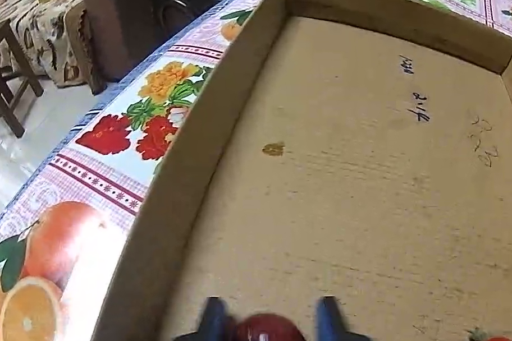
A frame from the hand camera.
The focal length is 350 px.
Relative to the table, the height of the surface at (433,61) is 0 inches.
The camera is 5 inches above the table.
